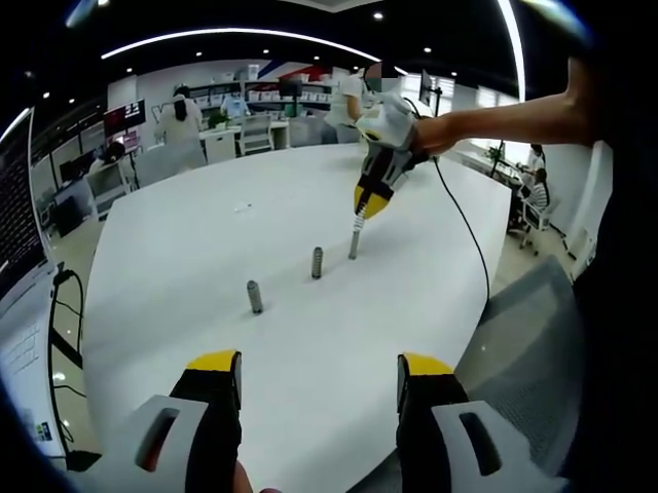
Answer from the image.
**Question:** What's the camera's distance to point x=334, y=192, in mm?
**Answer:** The depth is 649 millimeters.

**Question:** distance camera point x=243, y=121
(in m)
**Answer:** Estimated at 2.359 meters.

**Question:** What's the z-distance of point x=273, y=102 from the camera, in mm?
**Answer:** Roughly 4499 millimeters.

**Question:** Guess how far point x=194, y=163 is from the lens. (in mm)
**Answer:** It's roughly 1051 millimeters from the lens.

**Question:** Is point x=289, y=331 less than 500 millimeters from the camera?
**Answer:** Yes.

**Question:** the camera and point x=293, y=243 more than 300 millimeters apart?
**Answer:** Yes.

